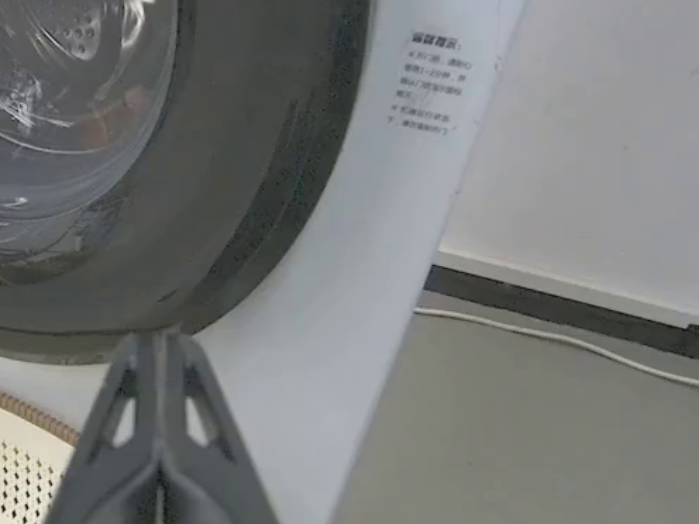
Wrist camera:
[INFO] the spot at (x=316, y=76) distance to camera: 31.9 centimetres
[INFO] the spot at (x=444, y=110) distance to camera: 36.5 centimetres
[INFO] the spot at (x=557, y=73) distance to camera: 89.2 centimetres
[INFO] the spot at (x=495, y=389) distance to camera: 92.0 centimetres
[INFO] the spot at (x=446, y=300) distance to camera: 105.0 centimetres
